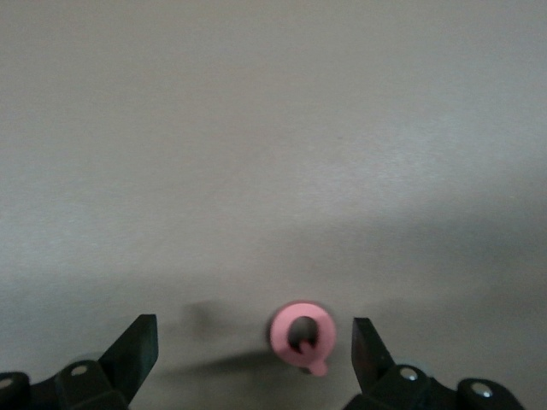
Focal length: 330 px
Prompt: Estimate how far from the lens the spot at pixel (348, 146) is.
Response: Roughly 18.5 cm

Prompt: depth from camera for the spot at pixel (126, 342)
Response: Roughly 12.3 cm

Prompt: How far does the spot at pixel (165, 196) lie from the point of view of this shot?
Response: Roughly 17.4 cm

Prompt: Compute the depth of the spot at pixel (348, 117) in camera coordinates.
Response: Roughly 18.7 cm

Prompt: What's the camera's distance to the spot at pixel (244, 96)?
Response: Roughly 18.2 cm

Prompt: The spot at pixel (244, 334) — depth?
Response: Roughly 17.1 cm

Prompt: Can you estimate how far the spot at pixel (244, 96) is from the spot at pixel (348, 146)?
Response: Roughly 6.4 cm

